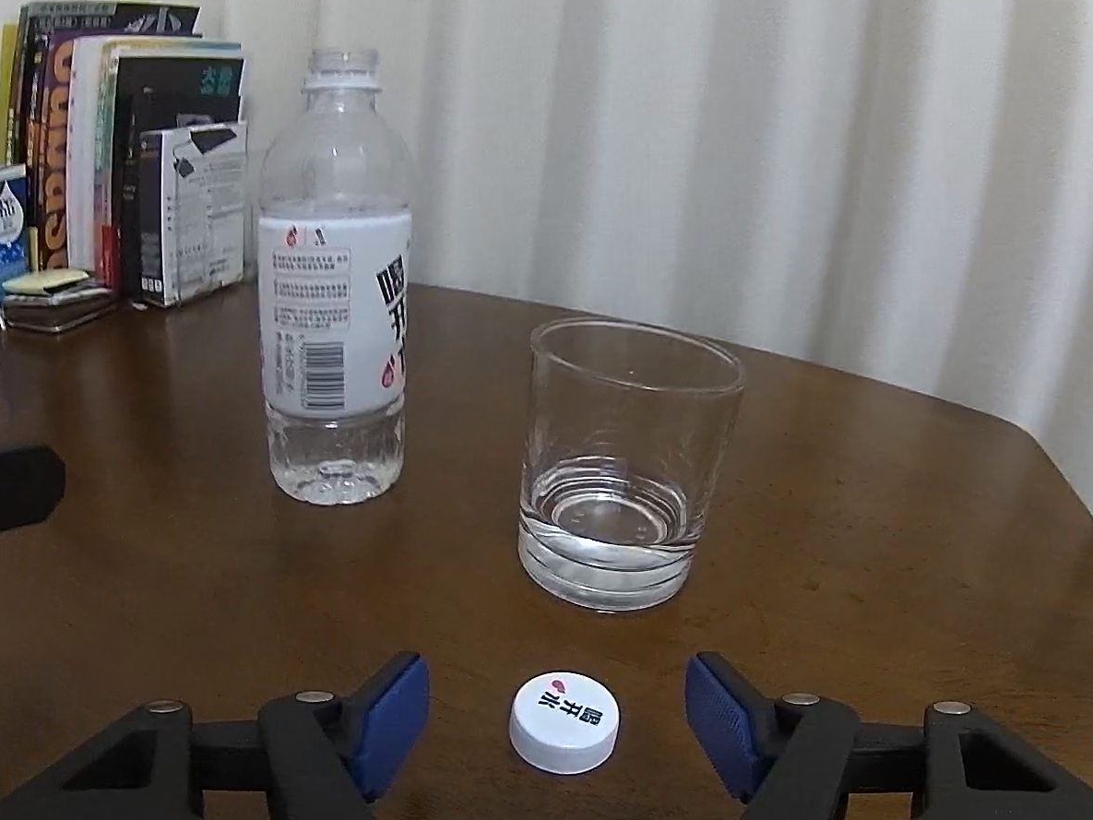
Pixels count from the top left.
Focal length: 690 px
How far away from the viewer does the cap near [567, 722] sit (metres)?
approximately 0.176m
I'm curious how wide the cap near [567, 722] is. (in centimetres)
approximately 3.0cm
